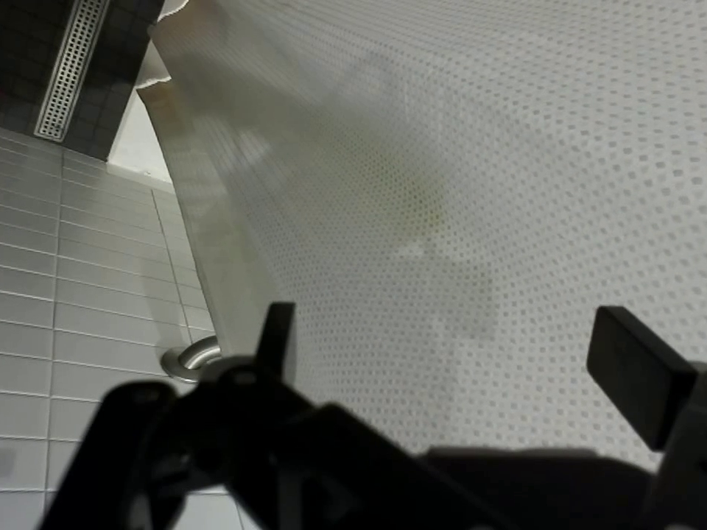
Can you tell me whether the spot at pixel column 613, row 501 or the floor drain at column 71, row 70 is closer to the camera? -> The spot at pixel column 613, row 501.
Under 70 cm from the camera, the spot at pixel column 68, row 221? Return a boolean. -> False
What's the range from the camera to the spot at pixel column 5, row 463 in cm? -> ~60.1 cm.
